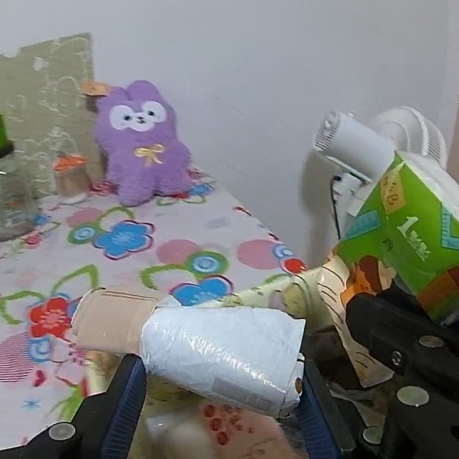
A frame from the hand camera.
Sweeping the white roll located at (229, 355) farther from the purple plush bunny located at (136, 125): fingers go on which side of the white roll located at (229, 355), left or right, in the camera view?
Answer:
left
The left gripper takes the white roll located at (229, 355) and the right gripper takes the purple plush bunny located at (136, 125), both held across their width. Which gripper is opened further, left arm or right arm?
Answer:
right arm
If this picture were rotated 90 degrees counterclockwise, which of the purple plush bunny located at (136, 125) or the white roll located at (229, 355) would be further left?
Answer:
the purple plush bunny
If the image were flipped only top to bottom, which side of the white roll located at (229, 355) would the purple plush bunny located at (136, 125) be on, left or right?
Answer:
left
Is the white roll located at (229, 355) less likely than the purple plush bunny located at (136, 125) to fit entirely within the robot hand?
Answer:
no
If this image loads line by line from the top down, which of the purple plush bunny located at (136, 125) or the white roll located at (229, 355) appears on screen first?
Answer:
the purple plush bunny
